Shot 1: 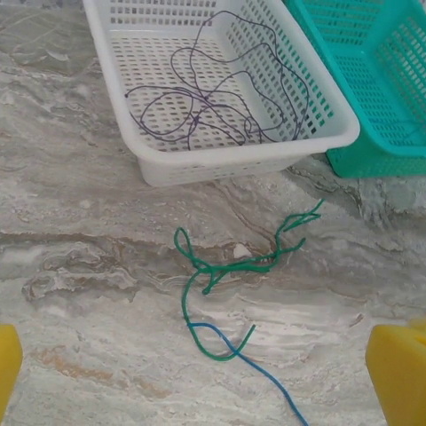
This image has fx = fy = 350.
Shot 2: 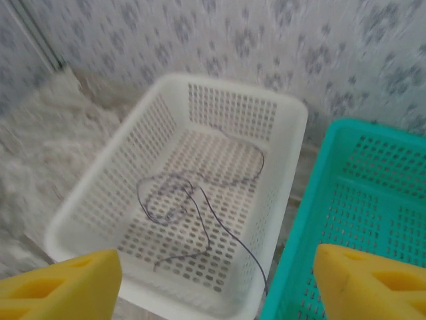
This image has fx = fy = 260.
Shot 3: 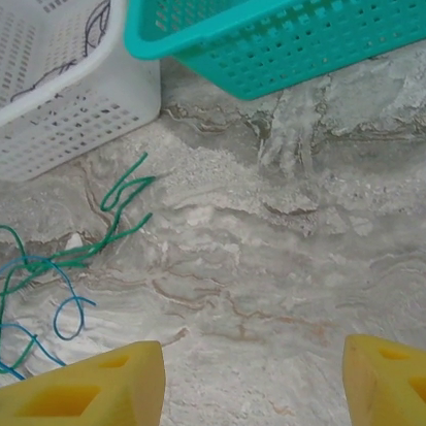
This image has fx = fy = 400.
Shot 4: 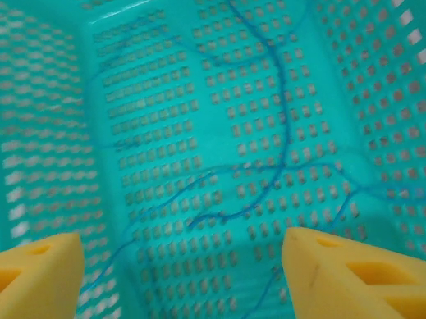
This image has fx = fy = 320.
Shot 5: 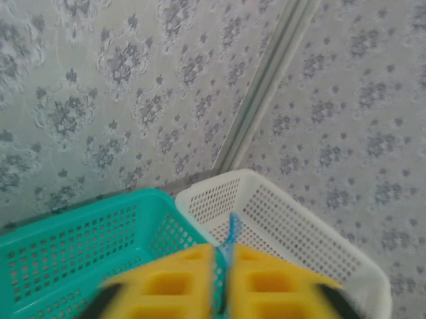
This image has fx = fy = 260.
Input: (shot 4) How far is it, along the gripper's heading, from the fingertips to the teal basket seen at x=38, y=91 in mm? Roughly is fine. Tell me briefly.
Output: 155 mm or so.
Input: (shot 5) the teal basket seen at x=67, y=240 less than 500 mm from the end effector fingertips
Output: yes
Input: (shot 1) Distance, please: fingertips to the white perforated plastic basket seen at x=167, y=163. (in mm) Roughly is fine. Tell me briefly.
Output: 219 mm.
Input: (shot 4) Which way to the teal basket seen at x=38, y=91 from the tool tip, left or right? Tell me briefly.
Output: Looks like left.
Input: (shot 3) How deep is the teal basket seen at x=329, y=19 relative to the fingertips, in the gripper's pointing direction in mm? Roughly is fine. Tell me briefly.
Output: Looks like 198 mm.
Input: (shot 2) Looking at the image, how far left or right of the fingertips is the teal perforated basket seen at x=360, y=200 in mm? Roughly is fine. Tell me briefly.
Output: My estimate is 239 mm to the right.
